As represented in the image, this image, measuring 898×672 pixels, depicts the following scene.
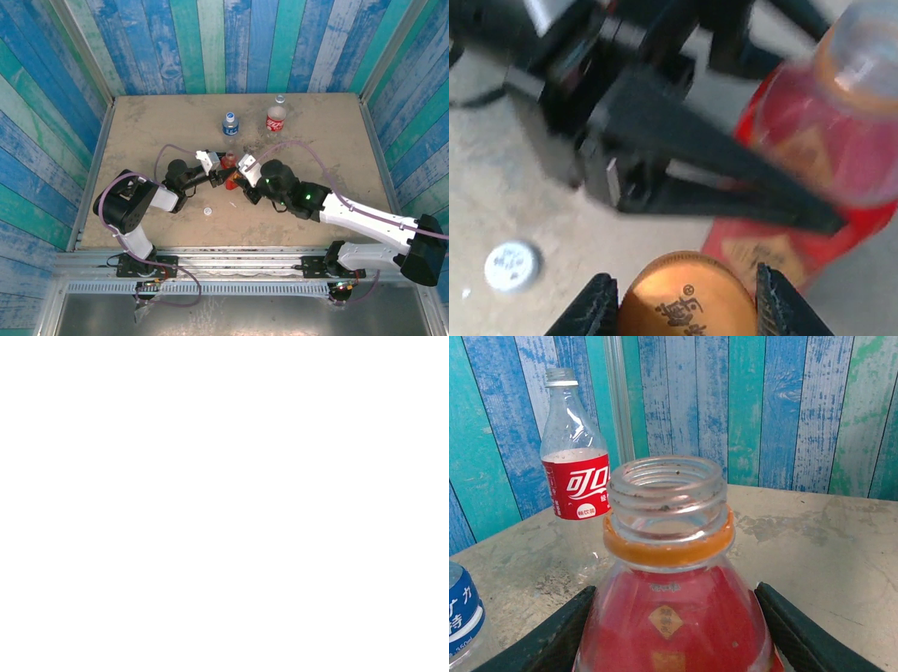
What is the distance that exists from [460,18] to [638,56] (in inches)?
3.04

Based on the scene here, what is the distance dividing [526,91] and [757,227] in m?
0.101

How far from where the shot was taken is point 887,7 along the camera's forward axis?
0.116 metres

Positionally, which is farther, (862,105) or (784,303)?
(862,105)

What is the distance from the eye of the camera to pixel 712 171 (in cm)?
13.4

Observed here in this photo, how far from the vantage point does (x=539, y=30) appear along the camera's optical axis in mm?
139

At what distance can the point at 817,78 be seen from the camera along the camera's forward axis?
126mm

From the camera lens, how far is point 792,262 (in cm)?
18.7

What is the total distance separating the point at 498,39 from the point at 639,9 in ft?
0.194

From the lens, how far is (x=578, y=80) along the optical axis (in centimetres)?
14.0

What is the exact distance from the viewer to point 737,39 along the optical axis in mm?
185

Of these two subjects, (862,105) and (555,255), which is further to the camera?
(555,255)

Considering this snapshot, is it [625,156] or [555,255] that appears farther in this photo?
[555,255]

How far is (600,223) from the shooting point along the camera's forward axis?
1.031 ft

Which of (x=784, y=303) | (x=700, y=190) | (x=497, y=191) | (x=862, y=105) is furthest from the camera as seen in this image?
(x=497, y=191)

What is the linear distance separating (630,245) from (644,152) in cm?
18.7

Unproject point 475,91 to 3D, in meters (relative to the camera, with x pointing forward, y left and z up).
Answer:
(0.354, 0.150, 0.058)

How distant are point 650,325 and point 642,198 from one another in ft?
0.239

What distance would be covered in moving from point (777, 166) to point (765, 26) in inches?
12.14

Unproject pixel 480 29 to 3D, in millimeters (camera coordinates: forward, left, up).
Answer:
(167, 70, 50)

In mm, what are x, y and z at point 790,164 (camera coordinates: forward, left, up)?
(140, -35, 1)

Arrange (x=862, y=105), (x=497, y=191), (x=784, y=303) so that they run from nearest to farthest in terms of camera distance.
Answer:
(x=784, y=303)
(x=862, y=105)
(x=497, y=191)

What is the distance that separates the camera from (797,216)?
14.5cm
